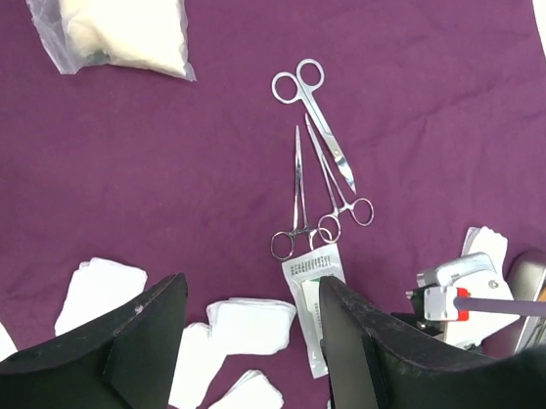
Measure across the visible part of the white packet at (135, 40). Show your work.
Real size: about 10.4 cm
Opposite edges: (41, 40), (186, 40)
Apparent size = 186 - 41 = 145 px
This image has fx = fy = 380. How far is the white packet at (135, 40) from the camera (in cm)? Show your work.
Distance from the camera = focal length * real size / apparent size = 380 * 10.4 / 145 = 27.3 cm
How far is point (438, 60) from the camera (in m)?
0.39
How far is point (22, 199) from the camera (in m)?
0.31
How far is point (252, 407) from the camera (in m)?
0.38
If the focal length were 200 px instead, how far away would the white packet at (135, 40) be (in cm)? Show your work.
Distance from the camera = focal length * real size / apparent size = 200 * 10.4 / 145 = 14.3 cm
